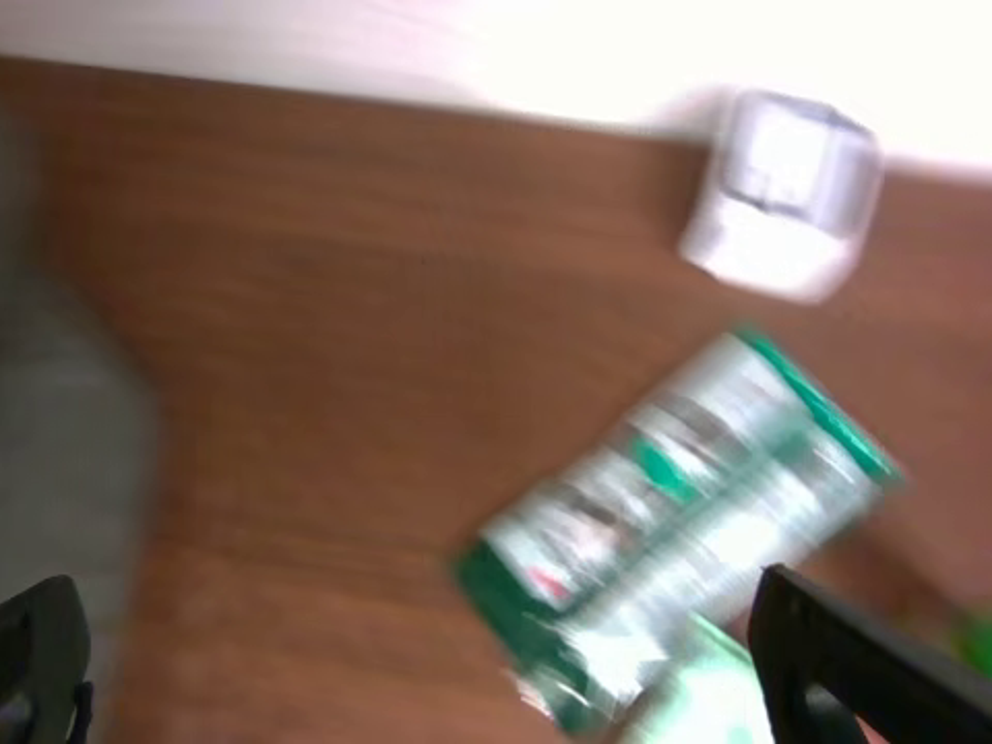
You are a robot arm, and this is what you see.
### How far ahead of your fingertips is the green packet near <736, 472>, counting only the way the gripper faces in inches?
12.4in

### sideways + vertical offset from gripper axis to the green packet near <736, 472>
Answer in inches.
right: 8.5in; down: 7.6in

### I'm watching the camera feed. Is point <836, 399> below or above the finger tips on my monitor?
above

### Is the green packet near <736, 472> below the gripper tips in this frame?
no

